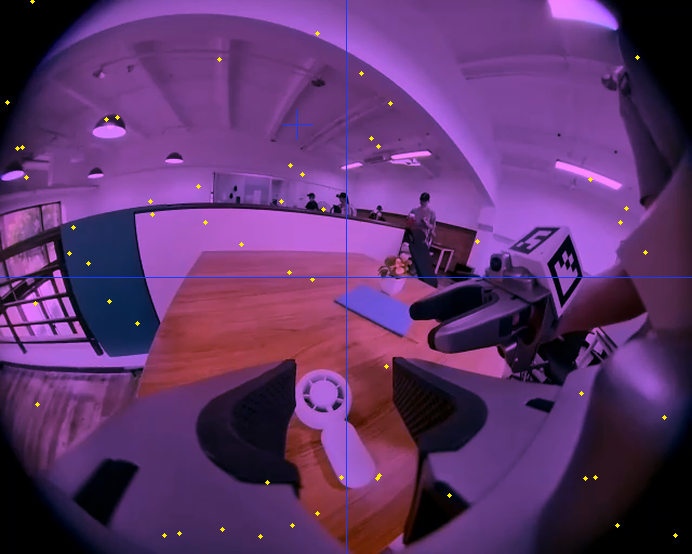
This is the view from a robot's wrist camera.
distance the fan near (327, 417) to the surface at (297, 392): 4.5 cm
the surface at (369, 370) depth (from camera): 26.6 cm
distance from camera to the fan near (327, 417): 15.0 cm
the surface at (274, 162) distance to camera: 459.1 cm
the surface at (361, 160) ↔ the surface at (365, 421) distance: 626.7 cm
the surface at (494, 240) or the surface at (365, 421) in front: the surface at (365, 421)
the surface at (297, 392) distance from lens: 16.9 cm
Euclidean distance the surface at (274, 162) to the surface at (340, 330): 628.8 cm
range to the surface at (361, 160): 481.9 cm
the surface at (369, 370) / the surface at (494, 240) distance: 457.4 cm
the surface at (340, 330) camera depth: 35.9 cm
